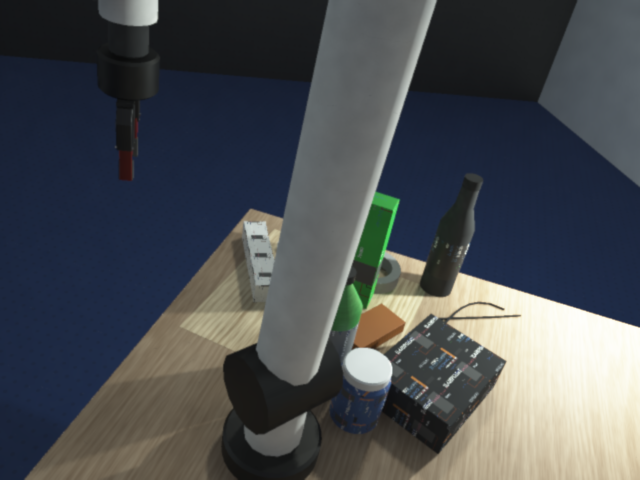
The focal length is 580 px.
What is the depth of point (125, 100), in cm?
78.1
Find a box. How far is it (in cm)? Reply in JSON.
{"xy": [438, 381], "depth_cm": 79.1}
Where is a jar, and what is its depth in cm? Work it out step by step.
Position in the image: (361, 391)
Endpoints: (349, 432), (372, 350)
Size in the image = √((372 − 349)² + (432 − 350)²) = 85 px
Actual size ≈ 11.4 cm
Depth = focal length × actual size ÷ size in the image = 580 × 11.4 ÷ 85 = 77.8 cm
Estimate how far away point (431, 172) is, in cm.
326.2
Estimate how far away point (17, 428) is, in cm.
157.9
